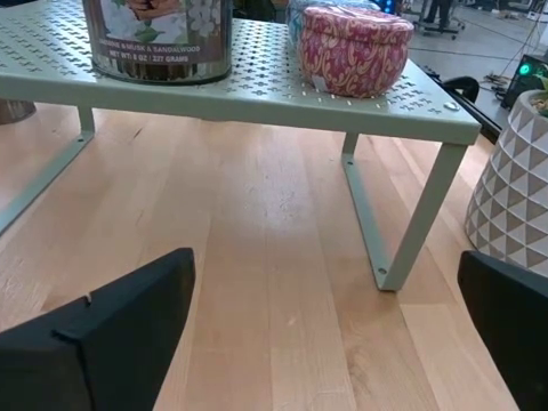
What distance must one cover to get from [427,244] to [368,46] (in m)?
0.198

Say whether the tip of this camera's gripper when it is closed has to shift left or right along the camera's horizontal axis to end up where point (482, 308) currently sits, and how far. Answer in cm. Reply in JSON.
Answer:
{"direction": "right", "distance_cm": 3.6}

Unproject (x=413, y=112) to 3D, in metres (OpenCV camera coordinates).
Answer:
(0.074, -0.049, 0.190)

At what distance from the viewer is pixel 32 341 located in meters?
0.059

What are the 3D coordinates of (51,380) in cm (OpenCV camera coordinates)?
(-3.2, 2.5, 5.5)

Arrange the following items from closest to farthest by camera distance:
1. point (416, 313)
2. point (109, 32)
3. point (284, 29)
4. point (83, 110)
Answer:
point (109, 32) < point (416, 313) < point (284, 29) < point (83, 110)

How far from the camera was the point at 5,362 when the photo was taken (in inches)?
1.89

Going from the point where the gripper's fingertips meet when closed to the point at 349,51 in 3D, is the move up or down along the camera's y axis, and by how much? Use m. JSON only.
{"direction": "up", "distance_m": 0.097}

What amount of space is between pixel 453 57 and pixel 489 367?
3.942 m

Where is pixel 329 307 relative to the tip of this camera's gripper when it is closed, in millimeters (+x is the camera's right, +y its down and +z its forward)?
(20, 51, 143)

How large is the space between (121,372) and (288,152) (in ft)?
1.226

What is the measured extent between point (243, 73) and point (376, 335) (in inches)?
7.17

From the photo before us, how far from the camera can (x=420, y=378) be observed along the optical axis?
21.3cm

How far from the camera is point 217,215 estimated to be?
0.323m

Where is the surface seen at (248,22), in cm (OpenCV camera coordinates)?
(-2.3, -16.9, 34.3)

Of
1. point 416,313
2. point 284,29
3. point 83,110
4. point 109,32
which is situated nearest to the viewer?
point 109,32

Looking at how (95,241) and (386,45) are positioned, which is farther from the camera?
(95,241)

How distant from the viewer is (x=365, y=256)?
298 millimetres

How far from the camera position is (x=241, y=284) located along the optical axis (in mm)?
261

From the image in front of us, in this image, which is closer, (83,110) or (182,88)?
(182,88)

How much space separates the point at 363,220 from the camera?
1.092 ft

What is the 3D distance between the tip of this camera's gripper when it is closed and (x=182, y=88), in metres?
0.128

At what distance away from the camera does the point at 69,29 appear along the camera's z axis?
0.840ft

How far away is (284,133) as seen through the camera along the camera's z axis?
0.471 m

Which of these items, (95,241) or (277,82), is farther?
(95,241)

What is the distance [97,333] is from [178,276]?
0.104 feet

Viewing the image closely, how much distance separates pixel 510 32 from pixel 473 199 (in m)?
4.981
